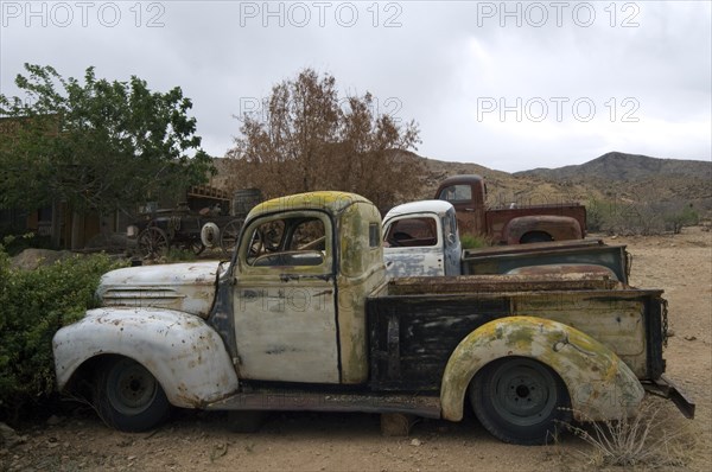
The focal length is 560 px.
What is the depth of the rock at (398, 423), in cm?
381.6
